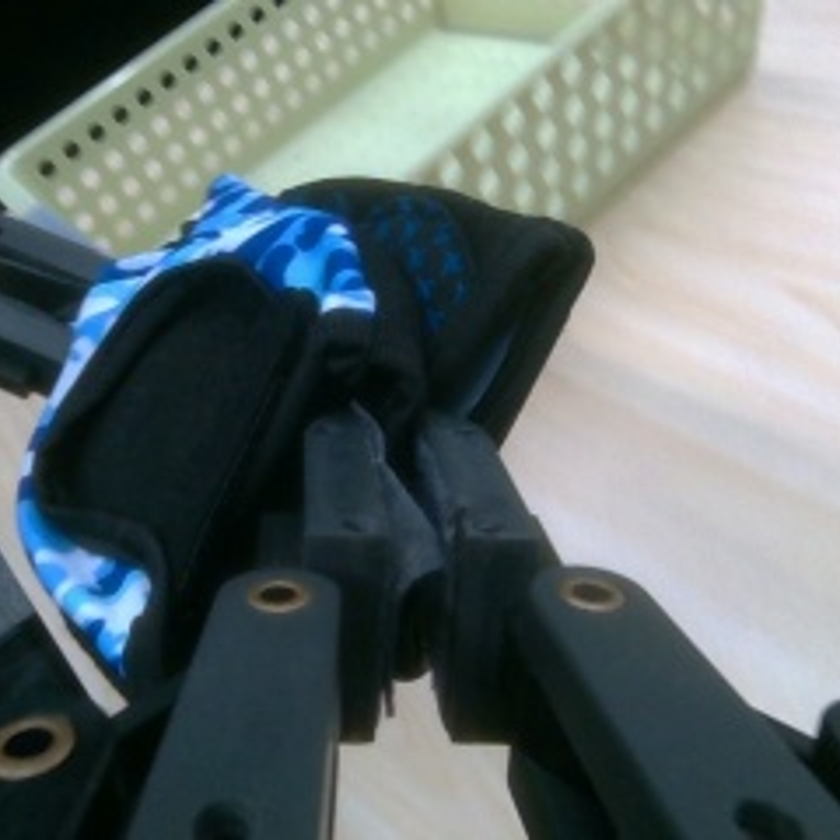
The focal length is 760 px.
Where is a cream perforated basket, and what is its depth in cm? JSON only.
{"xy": [505, 99], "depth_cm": 24.6}
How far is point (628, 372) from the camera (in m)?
0.259
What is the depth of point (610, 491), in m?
0.235
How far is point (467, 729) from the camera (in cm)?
7.5
